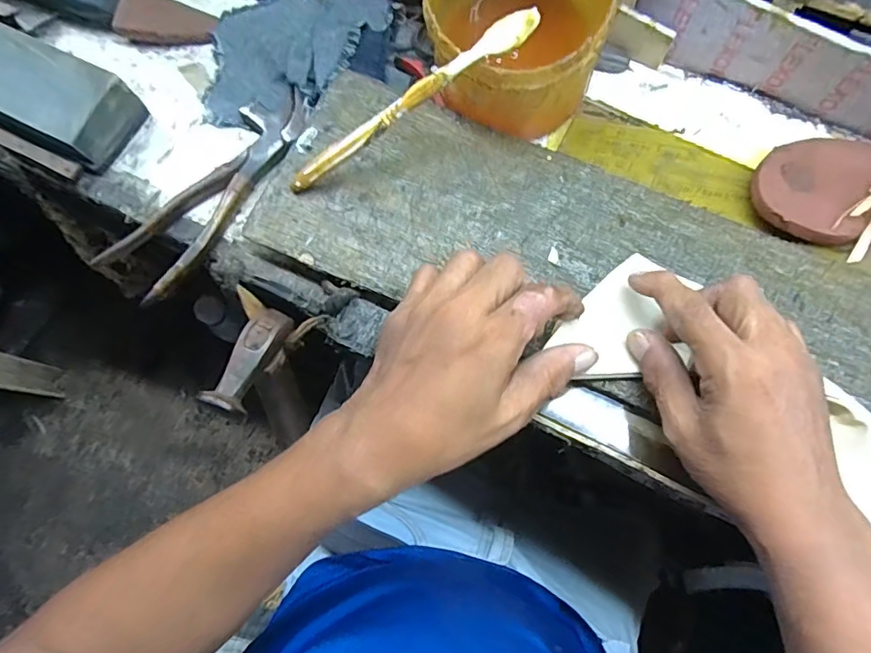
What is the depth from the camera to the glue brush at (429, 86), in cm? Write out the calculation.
Opposite edges: (293, 192), (537, 9)
Actual size parallel to the image plane ~ 19.2 cm
Size in the image = sqrt((537 - 293)**2 + (192 - 9)**2) = 305 px
Focal length ~ 520 px
Depth = focal length * actual size / size in the image = 520 * 19.2 / 305 = 32.7 cm
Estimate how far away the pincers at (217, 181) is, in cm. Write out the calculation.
Opposite edges: (291, 90), (126, 257)
Actual size parallel to the image plane ~ 16.9 cm
Size in the image = sqrt((291 - 126)**2 + (257 - 90)**2) = 235 px
Depth = focal length * actual size / size in the image = 520 * 16.9 / 235 = 37.4 cm
